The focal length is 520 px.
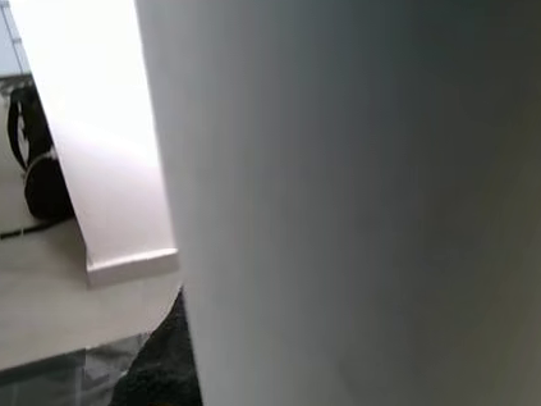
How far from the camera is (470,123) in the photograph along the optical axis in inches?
1.68

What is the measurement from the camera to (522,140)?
1.68 inches

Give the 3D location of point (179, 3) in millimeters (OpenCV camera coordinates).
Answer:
(-8, -18, 48)

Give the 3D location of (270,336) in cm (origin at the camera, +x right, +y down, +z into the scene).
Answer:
(0.0, 1.5, 5.6)

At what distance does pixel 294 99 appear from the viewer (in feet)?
0.149

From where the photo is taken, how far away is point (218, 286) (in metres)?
0.058

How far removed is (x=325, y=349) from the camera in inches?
2.12

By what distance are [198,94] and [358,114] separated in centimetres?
1.6

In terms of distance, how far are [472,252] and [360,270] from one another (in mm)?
11

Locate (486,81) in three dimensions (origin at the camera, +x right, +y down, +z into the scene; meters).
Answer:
(0.018, -0.010, 0.042)

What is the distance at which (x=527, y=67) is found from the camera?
0.041 meters

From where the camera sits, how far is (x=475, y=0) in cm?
4.0

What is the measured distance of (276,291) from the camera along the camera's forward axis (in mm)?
53

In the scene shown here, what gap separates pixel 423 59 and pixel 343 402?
3.7 cm

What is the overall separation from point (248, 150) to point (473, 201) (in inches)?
0.83

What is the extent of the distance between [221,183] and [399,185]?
0.058 feet

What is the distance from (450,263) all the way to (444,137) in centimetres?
1.2

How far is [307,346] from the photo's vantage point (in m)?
0.054
